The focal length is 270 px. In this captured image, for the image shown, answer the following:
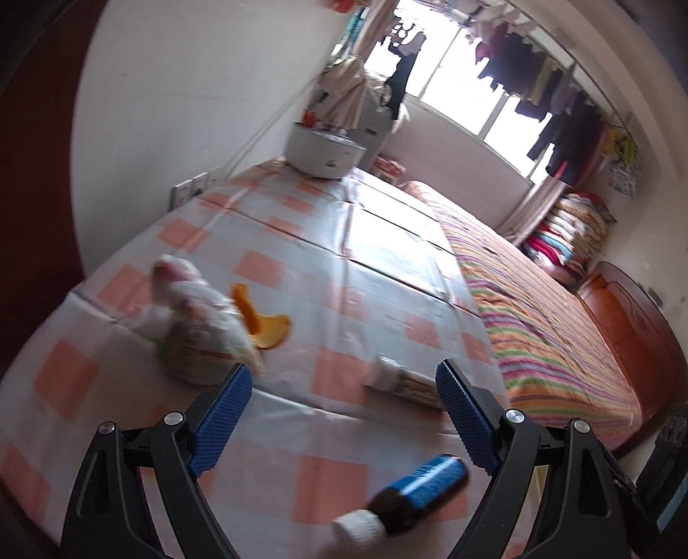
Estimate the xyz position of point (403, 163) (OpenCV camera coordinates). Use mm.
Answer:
(599, -1297, 2383)

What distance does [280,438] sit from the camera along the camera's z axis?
17.1cm

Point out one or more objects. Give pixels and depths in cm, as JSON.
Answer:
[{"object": "crumpled bag", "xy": [198, 327], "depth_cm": 15.8}]

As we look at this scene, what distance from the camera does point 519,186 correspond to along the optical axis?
2.31 m

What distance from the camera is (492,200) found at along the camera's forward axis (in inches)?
97.29

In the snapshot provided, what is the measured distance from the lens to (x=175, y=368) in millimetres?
151

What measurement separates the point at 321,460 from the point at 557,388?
54.7 centimetres

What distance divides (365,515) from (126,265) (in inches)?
12.10

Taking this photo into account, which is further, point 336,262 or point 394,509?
point 336,262

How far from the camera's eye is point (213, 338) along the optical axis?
160 mm

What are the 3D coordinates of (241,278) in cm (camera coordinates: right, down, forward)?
(-11.3, -1.5, 27.5)

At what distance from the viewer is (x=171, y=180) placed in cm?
51.0

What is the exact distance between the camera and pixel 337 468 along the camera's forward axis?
0.555 feet

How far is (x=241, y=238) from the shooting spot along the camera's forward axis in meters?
0.33

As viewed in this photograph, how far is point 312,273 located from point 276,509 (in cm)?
26.9

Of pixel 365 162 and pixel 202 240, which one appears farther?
pixel 365 162

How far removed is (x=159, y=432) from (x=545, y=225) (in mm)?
3166

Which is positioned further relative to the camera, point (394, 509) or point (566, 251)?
point (566, 251)
